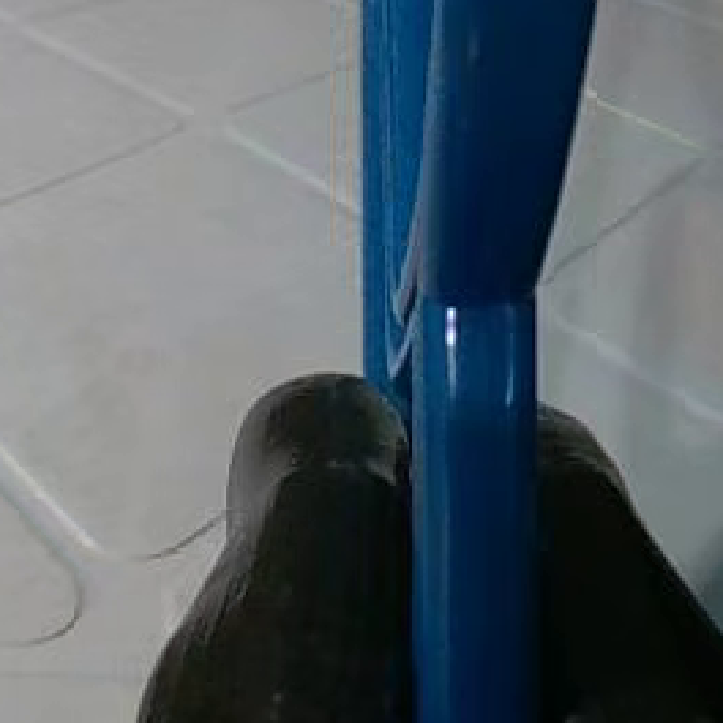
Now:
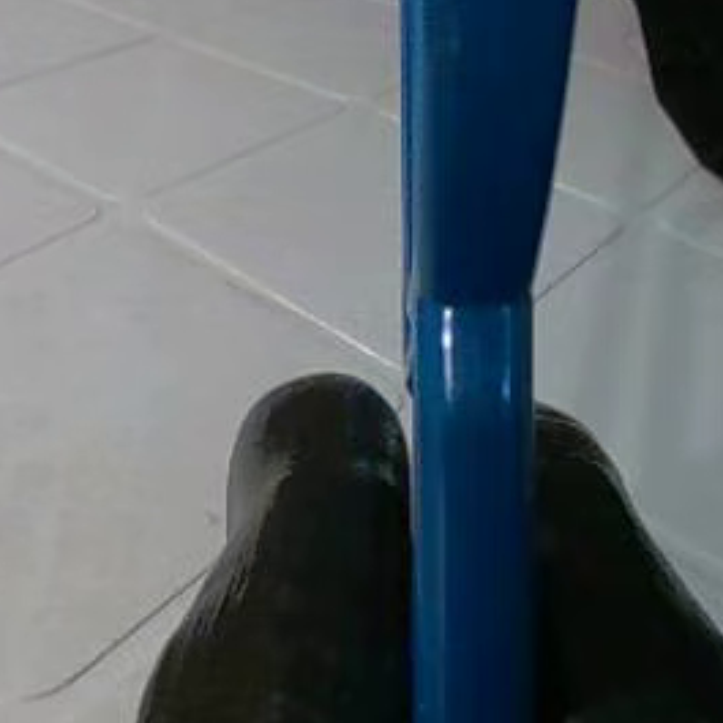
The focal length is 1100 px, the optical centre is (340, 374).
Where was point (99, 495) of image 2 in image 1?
[200, 381]
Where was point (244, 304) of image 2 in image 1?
[330, 215]
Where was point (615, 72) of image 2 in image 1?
[688, 15]
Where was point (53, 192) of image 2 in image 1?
[135, 106]
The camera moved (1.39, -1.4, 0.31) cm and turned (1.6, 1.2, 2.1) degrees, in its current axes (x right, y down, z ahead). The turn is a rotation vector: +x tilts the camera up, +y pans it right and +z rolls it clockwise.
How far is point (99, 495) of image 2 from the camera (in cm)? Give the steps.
In image 1: (200, 381)
Lens distortion: small
Without the rotation = (200, 381) rotated by (-1.6, -1.2, -2.1) degrees = (177, 417)
Shift in x = 177 - 99 = 78 px
Pixels from centre = 177 - 340 = -163 px
Depth = (focal length * move right - pixels from centre * move ahead) / shift = (1100 * 1.39 - (-163) * 0.31) / 78 = (1529 - (-50.53)) / 78 = 1579.53 / 78 = 20.3 cm
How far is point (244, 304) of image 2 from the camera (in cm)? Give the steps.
In image 1: (330, 215)
Lens distortion: small
Without the rotation = (330, 215) rotated by (-1.6, -1.2, -2.1) degrees = (302, 247)
Shift in x = 302 - 244 = 58 px
Pixels from centre = 302 - 340 = -38 px
Depth = (focal length * move right - pixels from centre * move ahead) / shift = (1100 * 1.39 - (-38) * 0.31) / 58 = (1529 - (-11.78)) / 58 = 1540.78 / 58 = 26.6 cm
